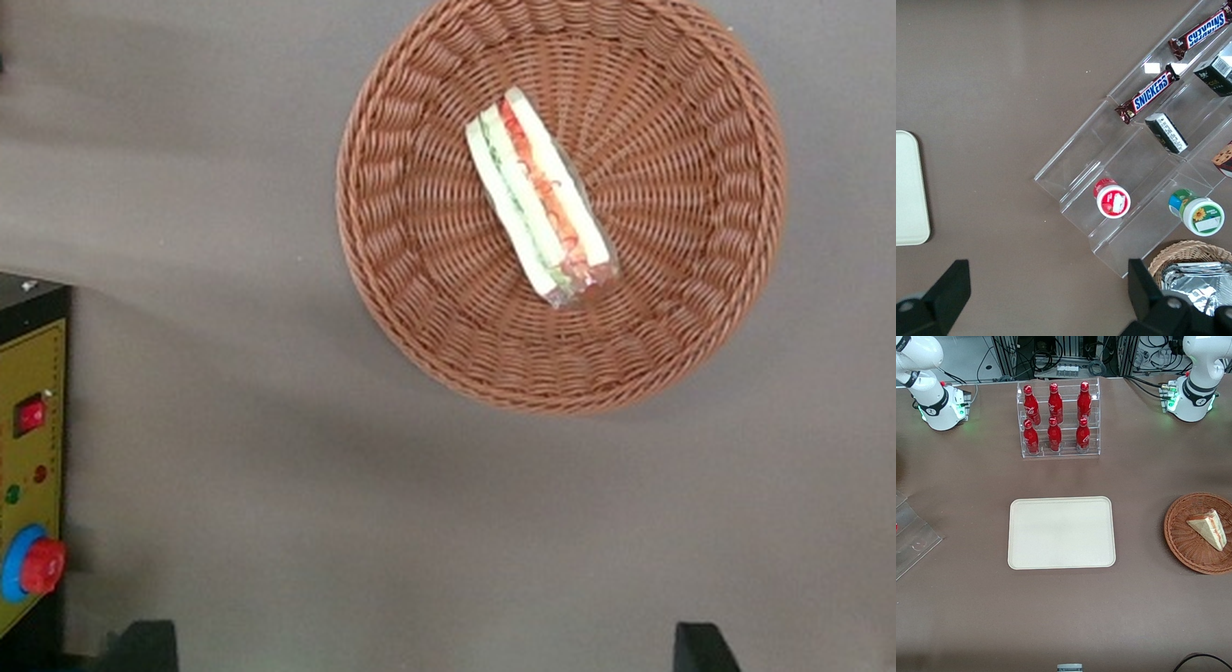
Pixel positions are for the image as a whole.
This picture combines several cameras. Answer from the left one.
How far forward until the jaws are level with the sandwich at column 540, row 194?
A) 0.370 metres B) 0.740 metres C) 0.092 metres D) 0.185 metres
A) 0.370 metres

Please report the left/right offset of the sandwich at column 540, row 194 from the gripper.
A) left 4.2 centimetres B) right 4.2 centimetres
B) right 4.2 centimetres

